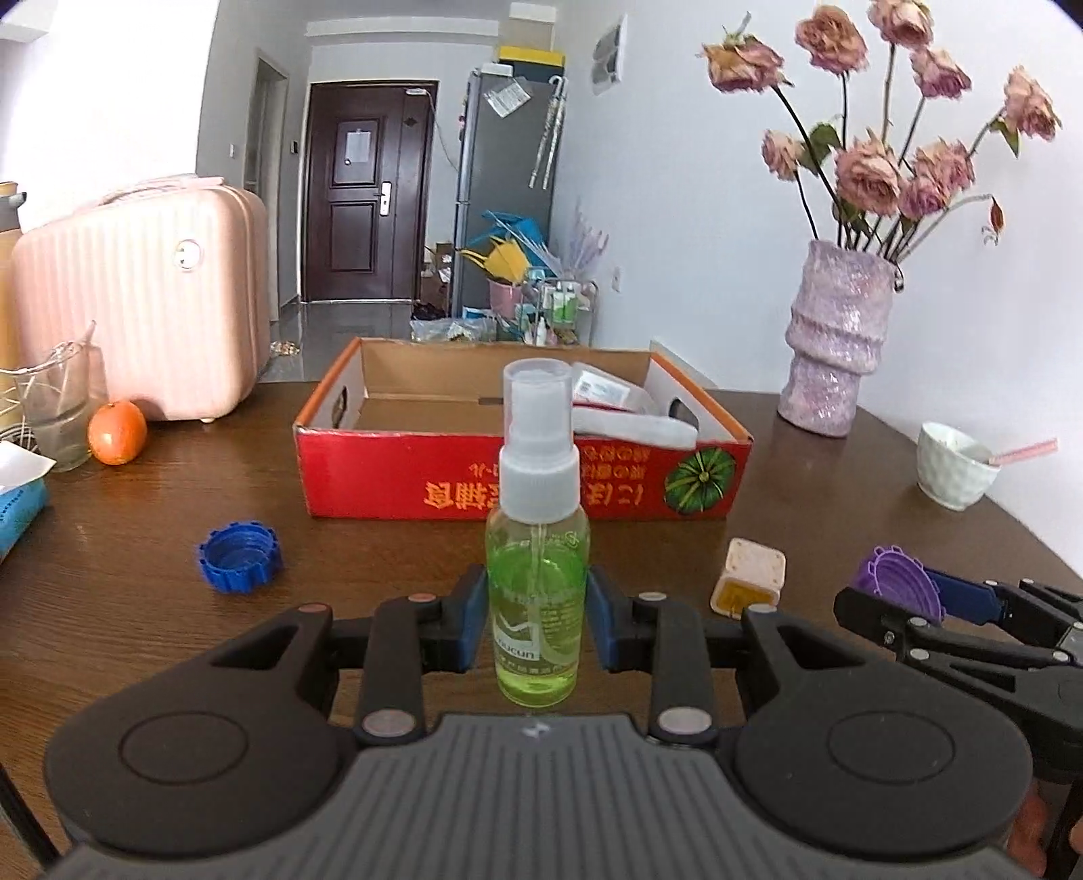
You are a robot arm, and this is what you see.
If a vertical line is drawn on the image halfway between the white cap seen at 539,456 and the blue cap seen at 238,557, is the white cap seen at 539,456 to its left or right?
right
If a cord tied at the lens exactly reached the blue cap seen at 238,557, would it be too short for the white cap seen at 539,456?
no
If the camera image is displayed rotated a half-turn, which side, right or left, would the green bottle seen at 539,530 be on relative to the blue cap seen at 238,557?
left
